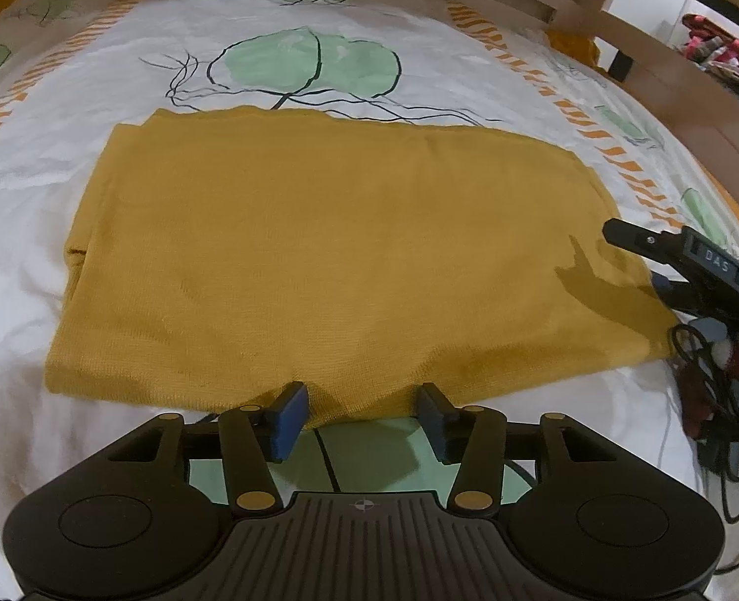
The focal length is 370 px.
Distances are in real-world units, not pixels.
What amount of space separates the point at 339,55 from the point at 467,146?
237 millimetres

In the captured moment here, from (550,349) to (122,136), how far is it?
1.063 ft

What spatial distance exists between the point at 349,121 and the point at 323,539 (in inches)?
11.29

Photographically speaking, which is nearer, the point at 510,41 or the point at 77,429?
the point at 77,429

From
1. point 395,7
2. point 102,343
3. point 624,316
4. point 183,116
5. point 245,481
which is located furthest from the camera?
point 395,7

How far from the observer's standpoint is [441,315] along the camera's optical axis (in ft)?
0.583

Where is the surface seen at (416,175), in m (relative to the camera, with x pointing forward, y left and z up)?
(0.240, -0.032, 0.085)

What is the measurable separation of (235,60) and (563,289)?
1.374 ft

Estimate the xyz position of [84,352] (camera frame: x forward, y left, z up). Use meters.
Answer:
(0.123, 0.124, -0.022)

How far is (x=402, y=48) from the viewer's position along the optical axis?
0.443 m

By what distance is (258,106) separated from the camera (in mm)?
277

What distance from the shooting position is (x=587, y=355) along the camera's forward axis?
0.179 metres

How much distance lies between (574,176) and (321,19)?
1.607 feet

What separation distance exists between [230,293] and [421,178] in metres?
0.150

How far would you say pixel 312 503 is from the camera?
0.197 feet

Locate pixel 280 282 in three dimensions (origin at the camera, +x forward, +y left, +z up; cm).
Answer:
(17.0, 4.2, 0.8)

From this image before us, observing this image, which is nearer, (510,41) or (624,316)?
(624,316)

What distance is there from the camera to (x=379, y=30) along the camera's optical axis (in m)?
0.492

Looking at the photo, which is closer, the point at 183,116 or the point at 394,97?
the point at 183,116

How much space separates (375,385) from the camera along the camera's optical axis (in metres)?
0.149

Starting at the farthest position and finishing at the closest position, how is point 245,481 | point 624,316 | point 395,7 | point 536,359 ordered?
1. point 395,7
2. point 624,316
3. point 536,359
4. point 245,481

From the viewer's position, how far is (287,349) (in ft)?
0.492

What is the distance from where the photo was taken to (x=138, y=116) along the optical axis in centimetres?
24.9
